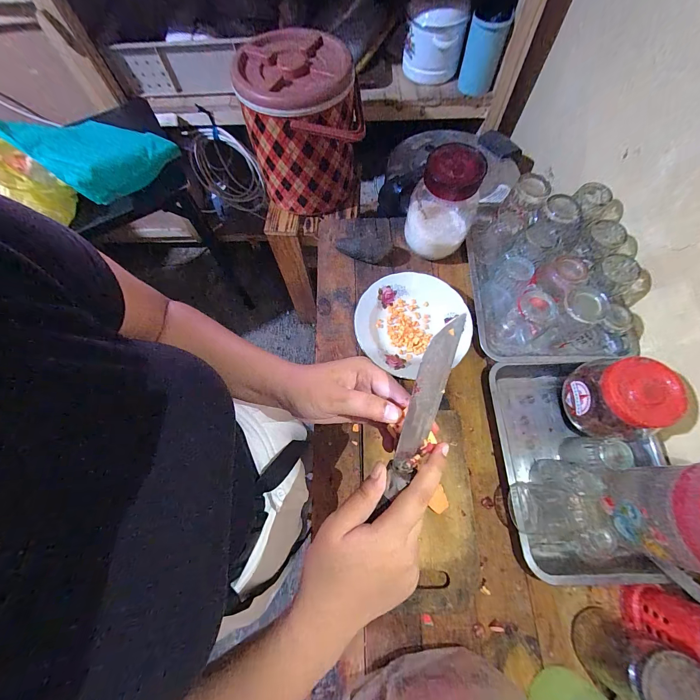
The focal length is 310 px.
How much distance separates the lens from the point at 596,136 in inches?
30.48

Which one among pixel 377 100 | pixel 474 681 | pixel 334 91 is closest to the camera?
pixel 474 681

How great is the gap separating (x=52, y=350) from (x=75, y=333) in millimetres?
23

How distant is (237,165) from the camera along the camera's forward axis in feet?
3.758

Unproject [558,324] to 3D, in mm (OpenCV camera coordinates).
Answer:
(373, -46, 553)

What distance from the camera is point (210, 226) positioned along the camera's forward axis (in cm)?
137.4

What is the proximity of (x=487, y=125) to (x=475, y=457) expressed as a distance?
3.550ft

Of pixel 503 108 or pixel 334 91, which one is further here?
pixel 503 108

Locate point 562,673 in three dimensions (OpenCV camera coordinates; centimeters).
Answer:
(29.7, 45.3, 43.3)

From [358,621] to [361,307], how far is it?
482 millimetres

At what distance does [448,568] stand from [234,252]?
150.0 cm

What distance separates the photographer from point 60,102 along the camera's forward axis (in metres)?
0.913

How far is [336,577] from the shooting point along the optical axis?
21.8 centimetres

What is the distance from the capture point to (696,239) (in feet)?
1.595

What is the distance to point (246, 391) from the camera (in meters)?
0.317

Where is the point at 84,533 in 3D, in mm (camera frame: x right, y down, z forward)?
(-250, 173, 292)

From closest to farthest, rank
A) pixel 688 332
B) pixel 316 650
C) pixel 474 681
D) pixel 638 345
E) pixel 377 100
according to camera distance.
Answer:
pixel 316 650 → pixel 474 681 → pixel 688 332 → pixel 638 345 → pixel 377 100

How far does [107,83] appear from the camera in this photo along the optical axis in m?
0.867

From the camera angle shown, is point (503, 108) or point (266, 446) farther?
point (503, 108)

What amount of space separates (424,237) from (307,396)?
493 mm

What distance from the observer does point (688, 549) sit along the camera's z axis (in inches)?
14.03

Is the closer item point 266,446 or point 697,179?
point 266,446

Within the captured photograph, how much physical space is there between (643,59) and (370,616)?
1115 millimetres
